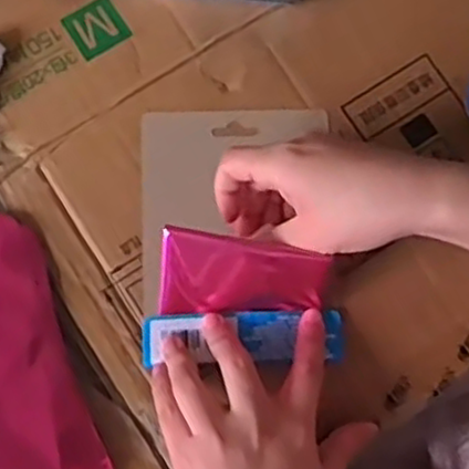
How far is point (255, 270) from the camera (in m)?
0.443
